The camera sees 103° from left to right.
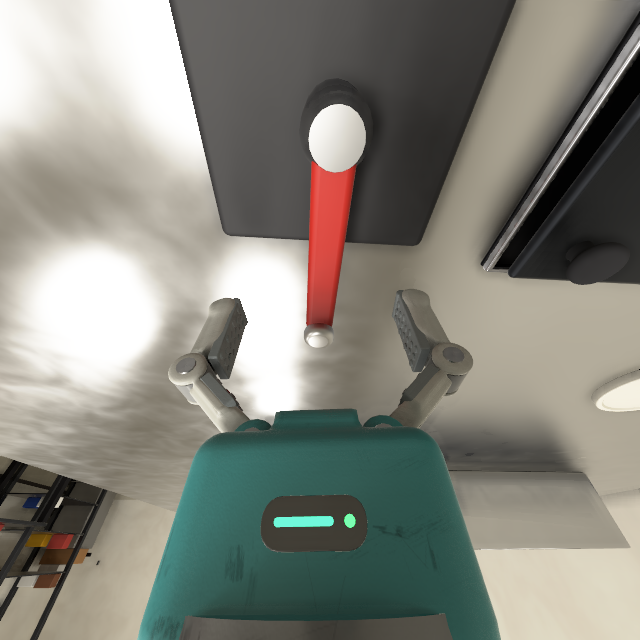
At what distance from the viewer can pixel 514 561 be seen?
115.0 cm

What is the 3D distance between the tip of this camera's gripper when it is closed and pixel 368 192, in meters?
0.05

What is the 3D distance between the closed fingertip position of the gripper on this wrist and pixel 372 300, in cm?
7.5

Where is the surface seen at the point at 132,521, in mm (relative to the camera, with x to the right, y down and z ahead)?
(-3582, 3850, 4862)

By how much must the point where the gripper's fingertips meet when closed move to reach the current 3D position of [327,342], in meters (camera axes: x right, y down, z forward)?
(0.005, 0.019, 0.012)

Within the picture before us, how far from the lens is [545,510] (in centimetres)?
52.2

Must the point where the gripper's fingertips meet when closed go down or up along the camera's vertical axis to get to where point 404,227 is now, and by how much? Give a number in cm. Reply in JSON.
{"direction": "up", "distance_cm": 3.7}

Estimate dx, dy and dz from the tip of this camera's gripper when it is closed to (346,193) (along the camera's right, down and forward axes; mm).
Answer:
(9, -34, -37)

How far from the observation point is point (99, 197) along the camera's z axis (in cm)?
13.0

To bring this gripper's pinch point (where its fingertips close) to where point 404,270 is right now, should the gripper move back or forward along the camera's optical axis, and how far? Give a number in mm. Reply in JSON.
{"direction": "forward", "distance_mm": 44}

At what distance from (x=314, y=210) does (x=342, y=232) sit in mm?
13

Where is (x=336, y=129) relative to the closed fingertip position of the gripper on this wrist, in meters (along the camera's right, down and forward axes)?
(0.005, -0.045, -0.051)

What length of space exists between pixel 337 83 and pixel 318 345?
0.10m

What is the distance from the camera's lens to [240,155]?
0.325 feet

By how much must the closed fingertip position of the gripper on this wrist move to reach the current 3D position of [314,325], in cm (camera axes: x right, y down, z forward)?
(-0.2, 1.0, 0.9)

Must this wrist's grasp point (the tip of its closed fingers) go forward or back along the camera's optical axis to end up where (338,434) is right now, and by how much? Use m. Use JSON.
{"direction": "back", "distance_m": 0.062}

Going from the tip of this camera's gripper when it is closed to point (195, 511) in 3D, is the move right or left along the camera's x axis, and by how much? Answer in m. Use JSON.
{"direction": "left", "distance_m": 0.023}

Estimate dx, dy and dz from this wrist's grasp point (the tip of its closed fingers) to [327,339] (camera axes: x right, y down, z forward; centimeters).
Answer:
(0.5, 1.7, 1.0)

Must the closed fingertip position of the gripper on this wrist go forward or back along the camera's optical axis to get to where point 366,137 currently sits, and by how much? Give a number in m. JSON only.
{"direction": "back", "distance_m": 0.049}
